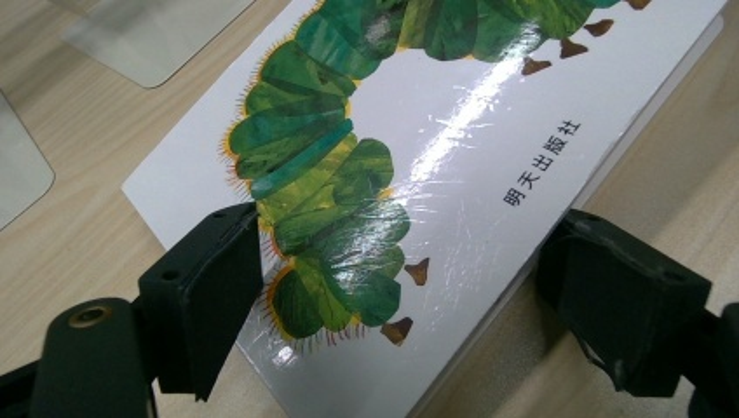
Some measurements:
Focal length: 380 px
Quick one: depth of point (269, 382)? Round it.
3 in

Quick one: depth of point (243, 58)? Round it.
6 in

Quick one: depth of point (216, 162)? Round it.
5 in

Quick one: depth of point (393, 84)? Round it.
4 in

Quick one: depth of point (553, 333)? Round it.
4 in

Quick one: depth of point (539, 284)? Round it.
4 in

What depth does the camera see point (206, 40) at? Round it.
8 in

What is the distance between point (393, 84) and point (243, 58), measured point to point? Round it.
3 in

